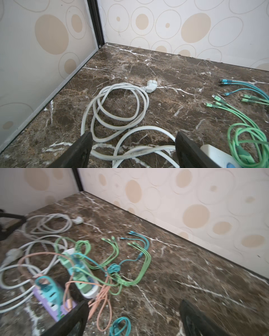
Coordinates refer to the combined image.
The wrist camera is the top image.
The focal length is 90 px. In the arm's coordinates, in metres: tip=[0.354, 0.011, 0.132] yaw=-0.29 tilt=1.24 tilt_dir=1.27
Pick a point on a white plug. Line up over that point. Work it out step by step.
White plug: at (151, 86)
Spot straight below the gripper: (129, 158)
Gap right in the picture ~ 0.062 m
Gap up in the picture ~ 0.157 m
Picture right, in the arm's axes = (cos(yaw), sin(yaw)) = (cos(-0.29), sin(-0.29)) = (0.958, -0.286)
Picture up, in the arm's axes = (-sin(yaw), cos(yaw)) = (0.286, 0.958)
Move = gap right * picture right + gap up * picture up = 0.062 * (0.958, -0.286) + 0.157 * (0.286, 0.958) = (0.104, 0.133) m
Goal = tip + move = (0.354, 0.011) + (0.104, 0.133) = (0.458, 0.144) m
Length of the move = sqrt(0.104**2 + 0.133**2) = 0.169 m
Already lined up (within 0.02 m)? 0.169 >= 0.02, so no
